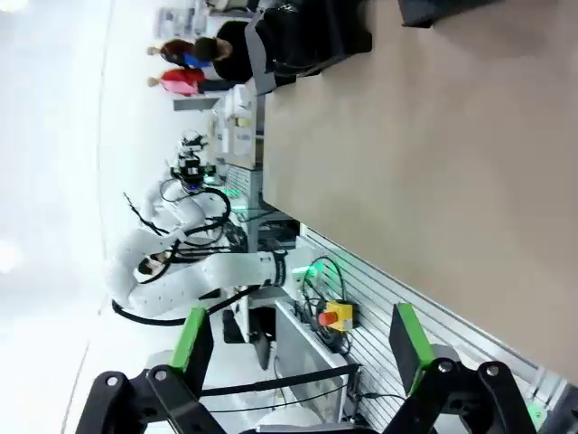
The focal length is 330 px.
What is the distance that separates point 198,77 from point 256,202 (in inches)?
143.32

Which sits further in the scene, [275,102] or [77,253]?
[77,253]

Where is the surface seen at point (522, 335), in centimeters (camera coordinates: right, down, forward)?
(25.6, 12.3, 28.1)

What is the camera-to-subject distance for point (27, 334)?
10.614 ft

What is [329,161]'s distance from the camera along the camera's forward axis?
0.734 m

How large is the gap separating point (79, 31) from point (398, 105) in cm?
597.9

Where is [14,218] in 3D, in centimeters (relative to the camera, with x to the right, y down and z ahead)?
(-441.8, -8.4, 393.1)

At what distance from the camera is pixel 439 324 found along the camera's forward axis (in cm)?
58.3

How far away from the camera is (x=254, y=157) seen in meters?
2.108

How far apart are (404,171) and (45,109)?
5.649m

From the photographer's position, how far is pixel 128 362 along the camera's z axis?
341.7 cm

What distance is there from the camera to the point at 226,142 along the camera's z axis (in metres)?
2.711

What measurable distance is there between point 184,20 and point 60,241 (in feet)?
14.146

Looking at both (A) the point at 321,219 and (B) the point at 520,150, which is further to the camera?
(A) the point at 321,219

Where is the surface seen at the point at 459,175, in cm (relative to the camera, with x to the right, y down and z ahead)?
(21.8, -6.1, 38.0)

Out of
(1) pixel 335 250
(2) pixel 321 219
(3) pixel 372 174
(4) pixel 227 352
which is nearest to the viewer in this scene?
(3) pixel 372 174

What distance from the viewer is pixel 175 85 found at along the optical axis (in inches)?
188.23

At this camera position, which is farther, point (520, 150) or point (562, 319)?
point (520, 150)

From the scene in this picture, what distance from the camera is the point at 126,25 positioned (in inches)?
173.06

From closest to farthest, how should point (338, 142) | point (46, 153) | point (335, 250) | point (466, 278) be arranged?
point (466, 278), point (338, 142), point (335, 250), point (46, 153)

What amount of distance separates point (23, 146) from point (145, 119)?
2156mm

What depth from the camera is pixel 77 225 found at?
441.8 centimetres

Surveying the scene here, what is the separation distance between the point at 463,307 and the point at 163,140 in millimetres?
5301
